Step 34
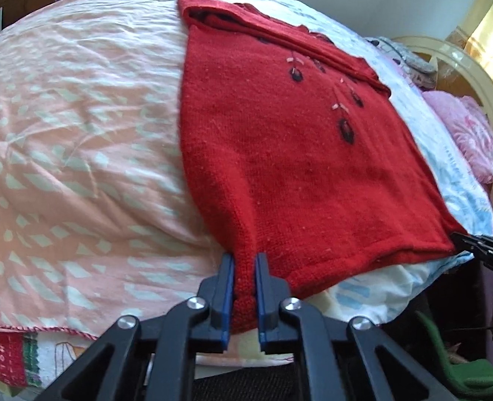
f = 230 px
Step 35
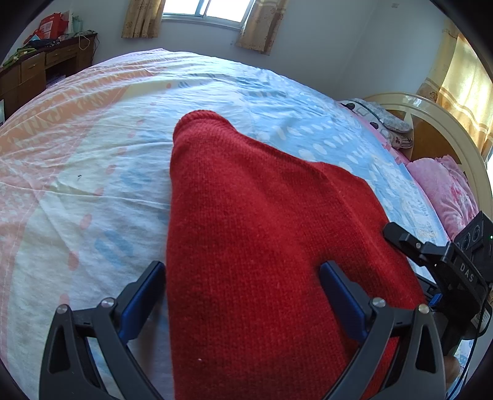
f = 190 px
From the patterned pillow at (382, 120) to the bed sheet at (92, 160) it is 143 cm.
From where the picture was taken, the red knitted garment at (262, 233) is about 9 cm away.
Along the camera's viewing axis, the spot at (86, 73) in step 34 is 12 cm out.
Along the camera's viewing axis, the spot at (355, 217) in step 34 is 16 cm out.
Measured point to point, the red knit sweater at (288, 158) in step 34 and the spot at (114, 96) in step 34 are 13 cm apart.
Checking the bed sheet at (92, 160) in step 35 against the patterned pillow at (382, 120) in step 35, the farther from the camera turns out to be the patterned pillow.
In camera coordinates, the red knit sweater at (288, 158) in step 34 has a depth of 17 cm.
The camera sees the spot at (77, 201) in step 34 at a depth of 10 cm.
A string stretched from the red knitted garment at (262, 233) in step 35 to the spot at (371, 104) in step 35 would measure 158 cm.
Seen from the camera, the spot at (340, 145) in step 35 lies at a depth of 35 cm.
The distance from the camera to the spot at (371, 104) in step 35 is 102 cm.
